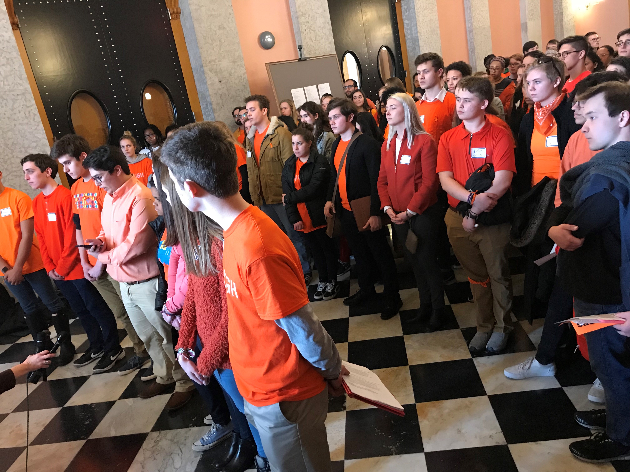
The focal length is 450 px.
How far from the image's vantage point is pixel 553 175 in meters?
2.38

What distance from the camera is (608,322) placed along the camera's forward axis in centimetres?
148

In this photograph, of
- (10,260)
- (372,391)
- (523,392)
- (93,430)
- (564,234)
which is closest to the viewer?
(372,391)

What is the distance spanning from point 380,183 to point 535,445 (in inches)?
69.9

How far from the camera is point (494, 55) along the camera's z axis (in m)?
8.49

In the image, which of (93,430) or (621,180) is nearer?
(621,180)

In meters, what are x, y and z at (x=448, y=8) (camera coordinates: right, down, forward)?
(2.89, -4.92, 9.78)

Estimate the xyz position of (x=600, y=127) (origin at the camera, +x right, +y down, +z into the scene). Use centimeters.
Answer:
(102, -39, 161)

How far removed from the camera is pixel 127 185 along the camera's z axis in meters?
2.67

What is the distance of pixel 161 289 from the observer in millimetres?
2293

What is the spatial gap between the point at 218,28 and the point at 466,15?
6220mm

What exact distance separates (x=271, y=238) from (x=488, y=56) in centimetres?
732

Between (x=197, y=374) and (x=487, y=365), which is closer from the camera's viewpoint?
(x=197, y=374)

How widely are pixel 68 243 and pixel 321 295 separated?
201 cm

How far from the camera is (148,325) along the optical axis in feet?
9.20

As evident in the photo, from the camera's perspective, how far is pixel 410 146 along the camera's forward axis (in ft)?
9.20

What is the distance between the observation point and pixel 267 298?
122 centimetres

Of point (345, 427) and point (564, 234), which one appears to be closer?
point (564, 234)

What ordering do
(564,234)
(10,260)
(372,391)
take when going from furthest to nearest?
(10,260) → (564,234) → (372,391)

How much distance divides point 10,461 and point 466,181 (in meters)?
3.03

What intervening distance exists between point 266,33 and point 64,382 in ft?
19.3

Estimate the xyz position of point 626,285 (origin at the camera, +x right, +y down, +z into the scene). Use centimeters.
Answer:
(108, 17, 157)

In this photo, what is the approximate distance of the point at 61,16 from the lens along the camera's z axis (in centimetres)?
545
